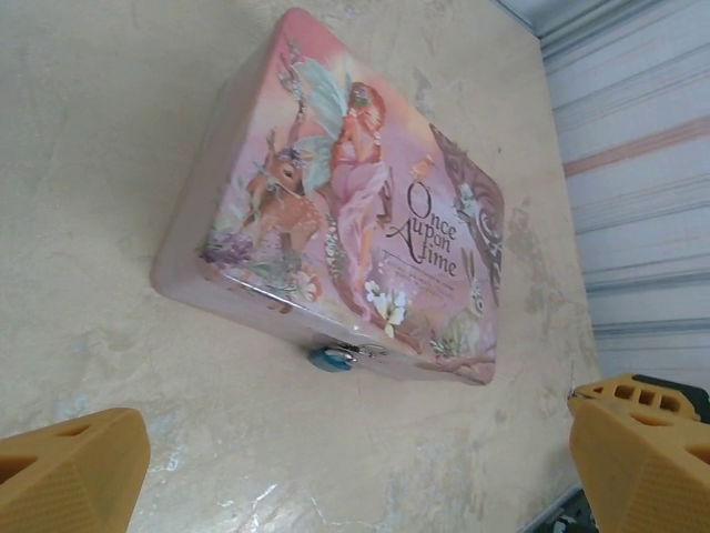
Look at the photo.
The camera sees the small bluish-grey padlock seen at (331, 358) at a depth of 29 cm.
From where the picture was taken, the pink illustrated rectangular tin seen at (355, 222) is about 26 cm away.
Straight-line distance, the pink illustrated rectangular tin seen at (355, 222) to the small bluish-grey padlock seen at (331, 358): 9 cm.
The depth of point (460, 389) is 44 cm.
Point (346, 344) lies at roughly 27 cm from the camera.
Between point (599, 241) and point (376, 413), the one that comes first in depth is point (376, 413).
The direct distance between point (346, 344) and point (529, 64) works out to 66 cm.
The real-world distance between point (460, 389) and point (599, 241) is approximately 48 cm.
